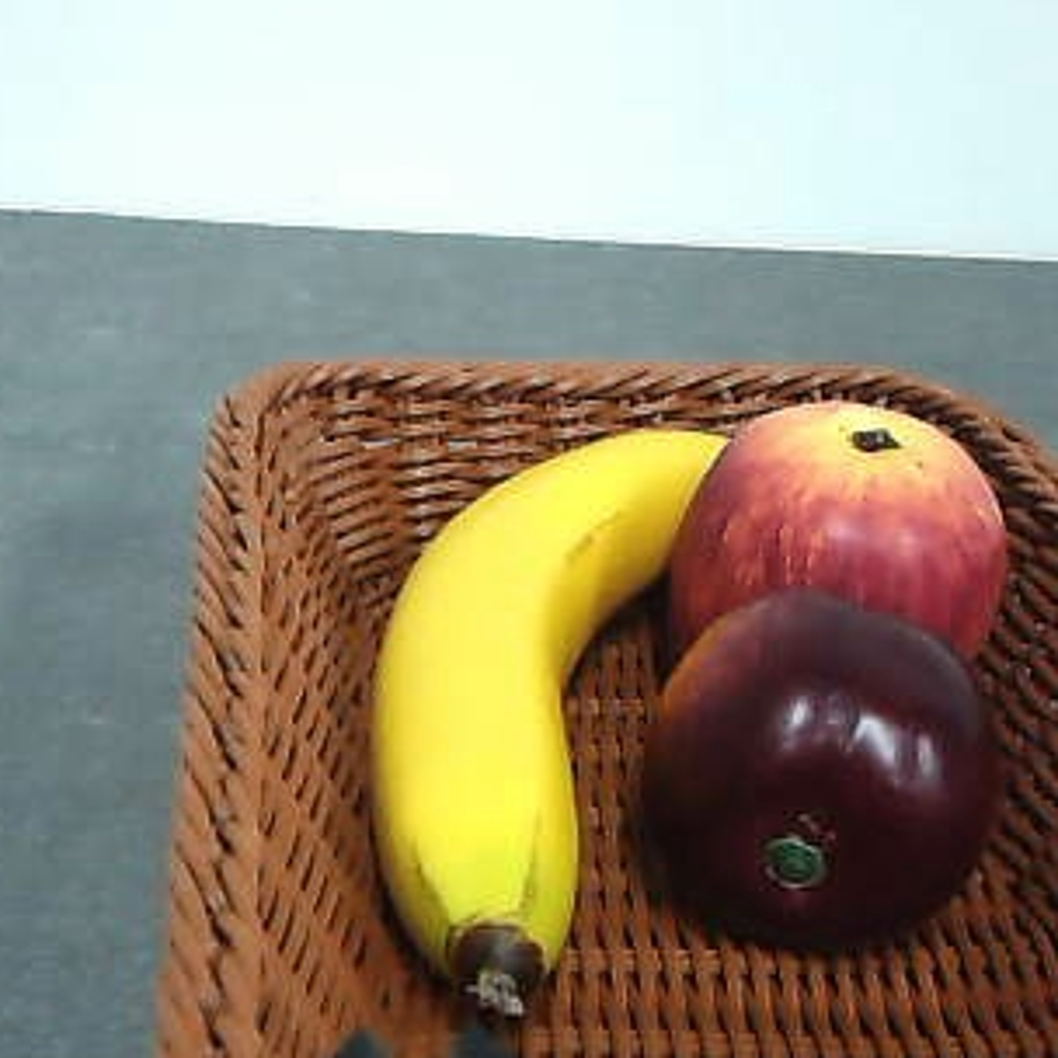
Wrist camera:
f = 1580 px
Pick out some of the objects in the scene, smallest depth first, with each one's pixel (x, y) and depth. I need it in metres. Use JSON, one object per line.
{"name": "yellow banana", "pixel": [475, 805], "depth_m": 0.269}
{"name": "dark red apple", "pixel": [819, 770], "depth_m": 0.272}
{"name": "dark red apple", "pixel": [882, 509], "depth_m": 0.318}

